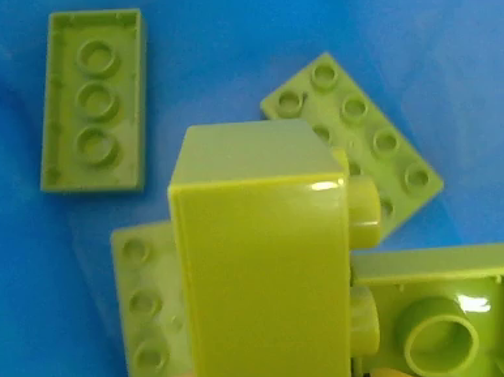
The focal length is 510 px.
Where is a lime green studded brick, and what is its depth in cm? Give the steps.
Position in the image: (94, 101)
Edges: (92, 191), (94, 12)
Span in pixels = √((94 - 92)² + (191 - 12)²) = 179 px
Physical span ≈ 6.3 cm
Depth = focal length · physical span / span in pixels = 510 · 6.3 / 179 = 17.9 cm
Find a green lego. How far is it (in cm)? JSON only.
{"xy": [457, 307], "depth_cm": 9.1}
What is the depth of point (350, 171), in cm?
17.2
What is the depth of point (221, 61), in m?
0.190
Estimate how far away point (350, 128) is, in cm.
17.8
